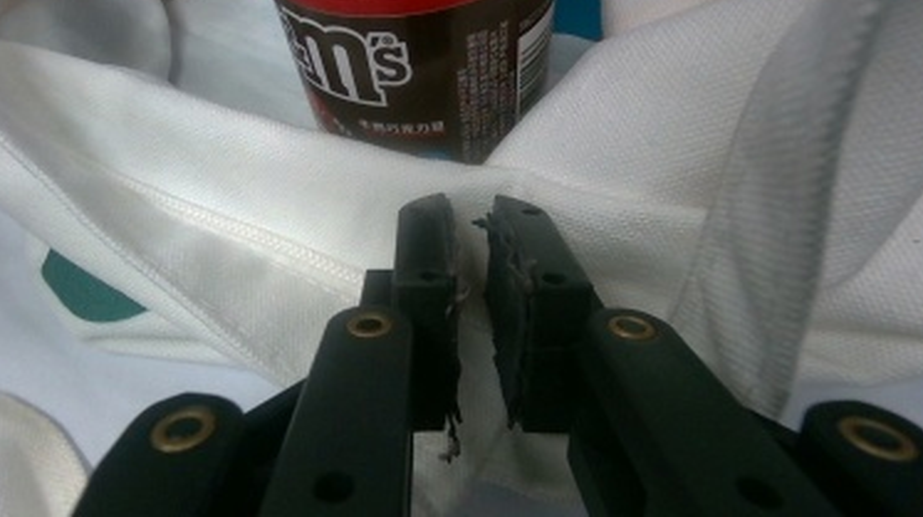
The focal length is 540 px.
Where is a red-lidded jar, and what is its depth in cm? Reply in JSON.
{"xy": [414, 1], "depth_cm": 9.4}
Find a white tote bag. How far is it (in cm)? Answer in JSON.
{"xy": [115, 169], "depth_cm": 12.3}
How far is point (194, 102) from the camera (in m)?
0.12
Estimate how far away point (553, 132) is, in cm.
10.9
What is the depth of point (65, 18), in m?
0.18
